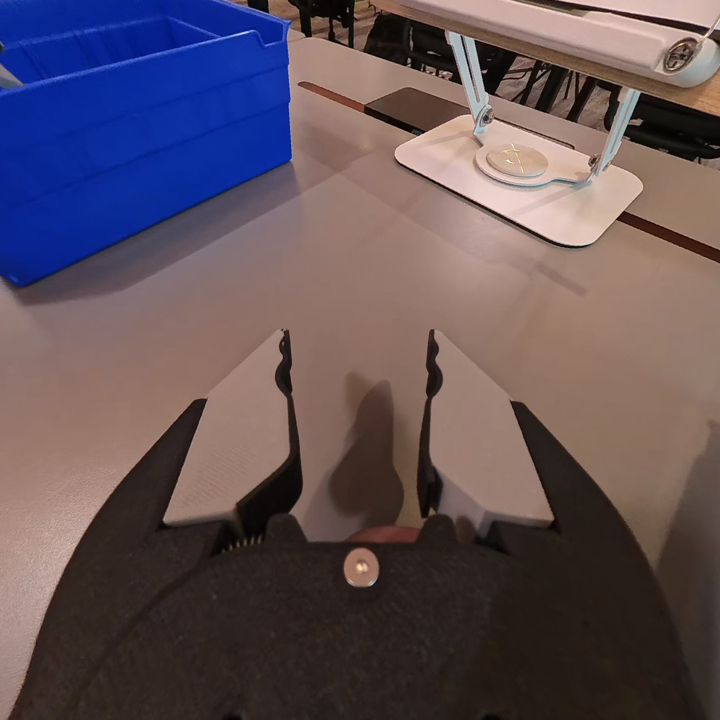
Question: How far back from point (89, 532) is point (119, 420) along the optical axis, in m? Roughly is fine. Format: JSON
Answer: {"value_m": 0.12}

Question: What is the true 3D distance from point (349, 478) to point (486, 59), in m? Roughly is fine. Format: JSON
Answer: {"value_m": 2.30}

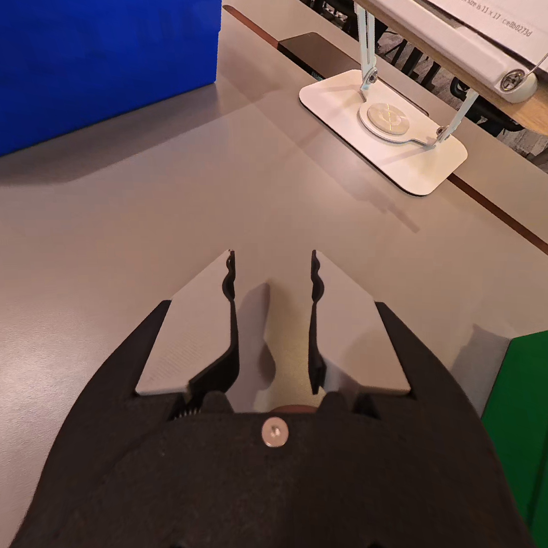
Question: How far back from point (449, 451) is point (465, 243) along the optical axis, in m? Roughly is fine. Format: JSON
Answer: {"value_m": 0.22}

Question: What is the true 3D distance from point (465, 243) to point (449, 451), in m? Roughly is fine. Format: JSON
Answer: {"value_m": 0.29}

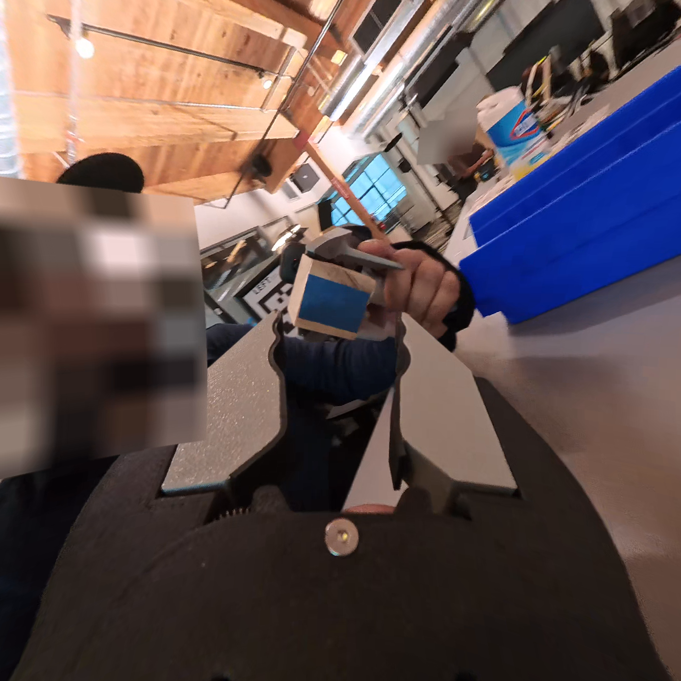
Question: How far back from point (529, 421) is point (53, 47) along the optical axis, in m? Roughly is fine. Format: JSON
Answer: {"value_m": 1.81}

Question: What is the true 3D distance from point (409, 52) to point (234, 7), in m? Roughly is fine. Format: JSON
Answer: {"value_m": 3.37}

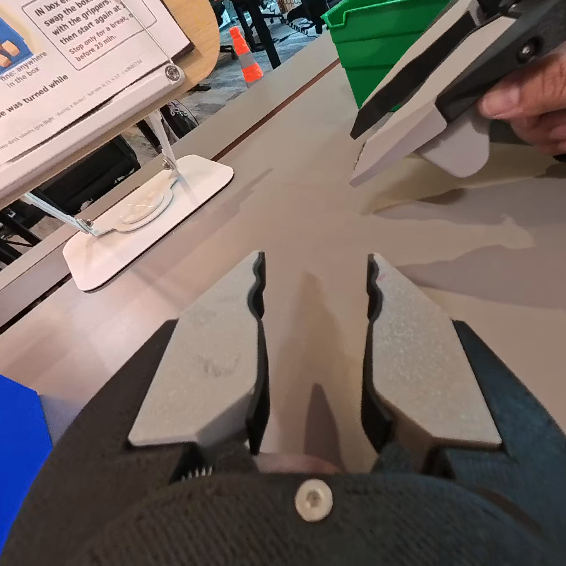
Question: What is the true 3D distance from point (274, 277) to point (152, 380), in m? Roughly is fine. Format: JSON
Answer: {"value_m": 0.19}

